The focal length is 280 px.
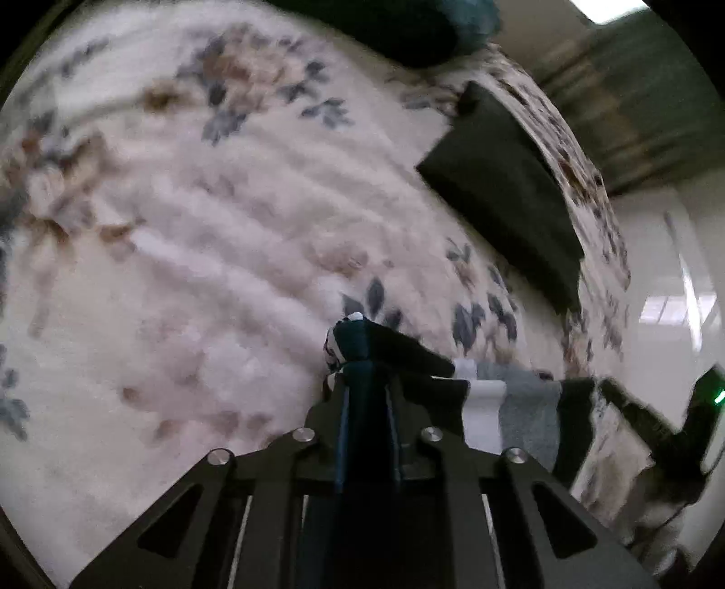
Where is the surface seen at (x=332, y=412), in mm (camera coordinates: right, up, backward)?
(-9, -37, -92)

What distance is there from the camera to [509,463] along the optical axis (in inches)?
2.45

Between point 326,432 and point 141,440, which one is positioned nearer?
point 326,432

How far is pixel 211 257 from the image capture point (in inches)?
6.10

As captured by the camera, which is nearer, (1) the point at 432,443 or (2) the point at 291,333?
(1) the point at 432,443

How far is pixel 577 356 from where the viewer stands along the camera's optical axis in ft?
1.11

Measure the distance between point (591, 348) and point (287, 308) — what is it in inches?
19.47

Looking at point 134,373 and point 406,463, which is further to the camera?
point 134,373

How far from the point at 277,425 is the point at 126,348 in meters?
0.11

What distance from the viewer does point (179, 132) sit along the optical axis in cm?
15.2

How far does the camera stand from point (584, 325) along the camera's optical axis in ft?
1.16

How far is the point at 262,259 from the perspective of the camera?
0.564ft

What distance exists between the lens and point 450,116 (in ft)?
1.02

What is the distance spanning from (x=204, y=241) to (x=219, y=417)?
0.11 m

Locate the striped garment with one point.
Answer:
(512, 408)

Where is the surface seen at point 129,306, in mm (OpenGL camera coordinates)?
(-139, 1, -124)

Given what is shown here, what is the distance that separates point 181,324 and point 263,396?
2.63 inches

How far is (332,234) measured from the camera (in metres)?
0.20
